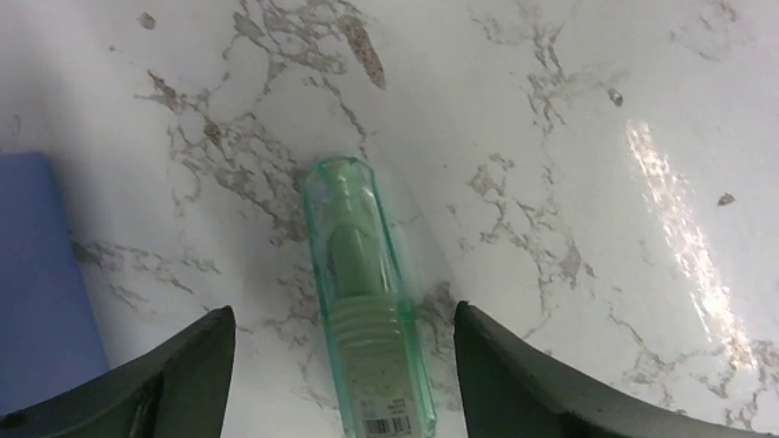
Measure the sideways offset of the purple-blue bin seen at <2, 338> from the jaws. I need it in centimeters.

Left 8.7 centimeters

